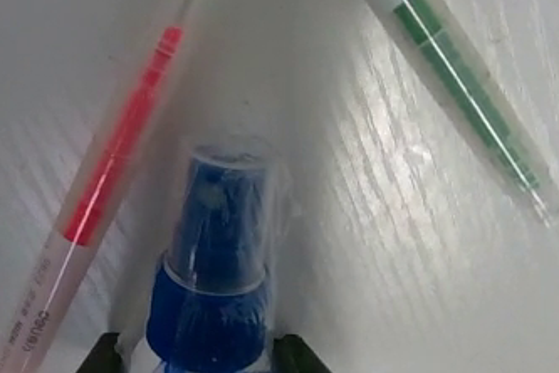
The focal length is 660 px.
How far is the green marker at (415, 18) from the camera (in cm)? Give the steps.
Actual size ≈ 1.0 cm
Opposite edges: (391, 36), (442, 0)
Apparent size = √((442 − 391)² + (36 − 0)²) = 62 px
Distance from the camera = focal length × actual size / apparent size = 660 × 1.0 / 62 = 10.6 cm
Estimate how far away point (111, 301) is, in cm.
14.4
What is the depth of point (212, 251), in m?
0.118
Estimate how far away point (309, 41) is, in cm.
11.6
